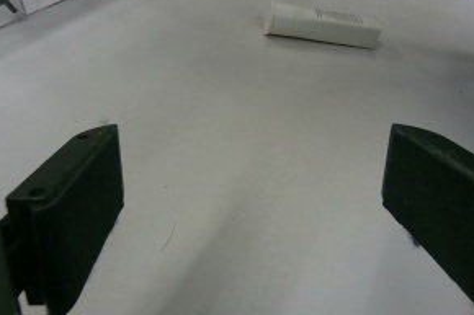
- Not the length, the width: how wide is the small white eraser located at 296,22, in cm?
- 2.2 cm
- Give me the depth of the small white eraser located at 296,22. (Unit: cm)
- 26.6 cm
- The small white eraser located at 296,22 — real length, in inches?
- 3.5 in
